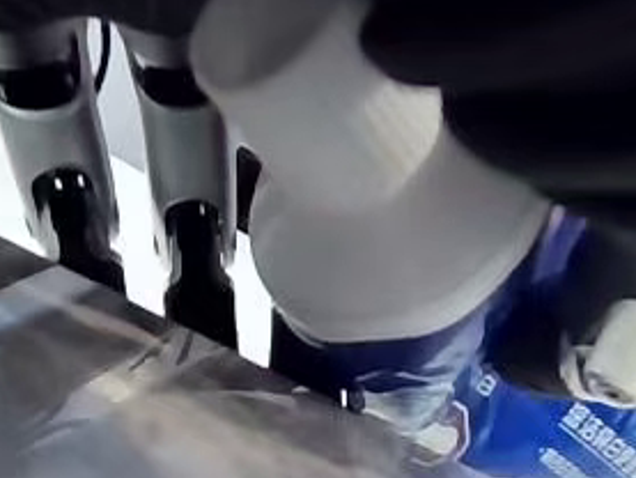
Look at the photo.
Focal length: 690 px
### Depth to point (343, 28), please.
around 5.3 cm

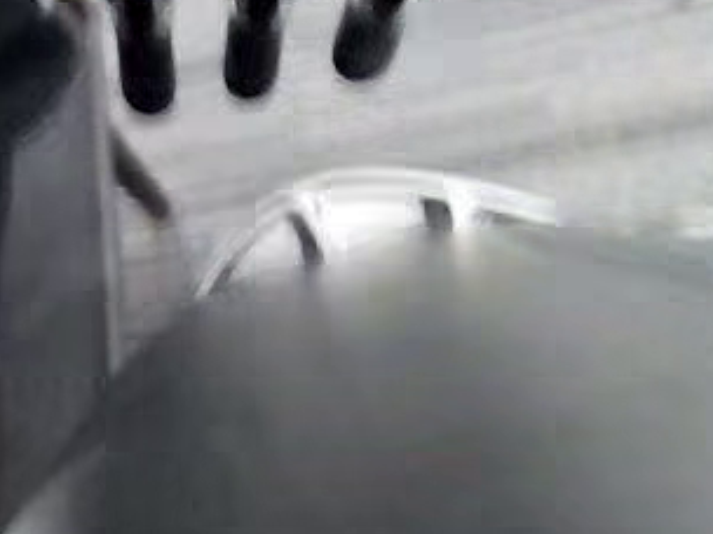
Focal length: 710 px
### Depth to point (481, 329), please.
around 17.0 cm

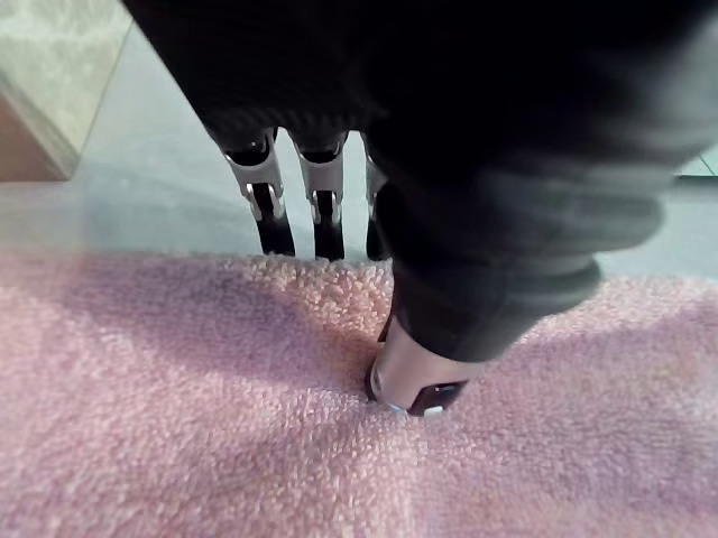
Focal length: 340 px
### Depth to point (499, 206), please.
around 6.4 cm

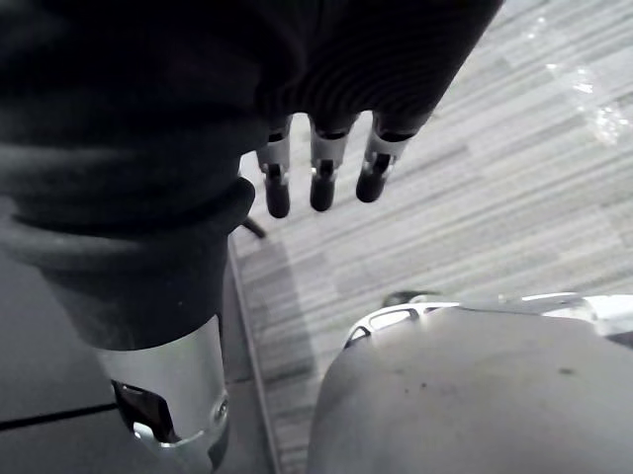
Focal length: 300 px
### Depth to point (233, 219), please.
around 6.8 cm

